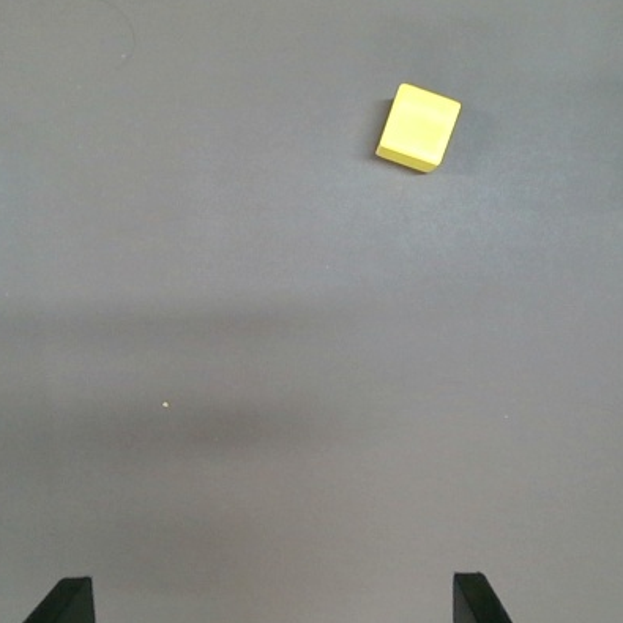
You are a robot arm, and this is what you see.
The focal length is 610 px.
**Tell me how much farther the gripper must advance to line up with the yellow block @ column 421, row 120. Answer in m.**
0.318 meters

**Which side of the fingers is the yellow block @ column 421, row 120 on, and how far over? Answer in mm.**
94 millimeters right

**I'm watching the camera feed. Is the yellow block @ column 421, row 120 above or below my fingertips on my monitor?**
above

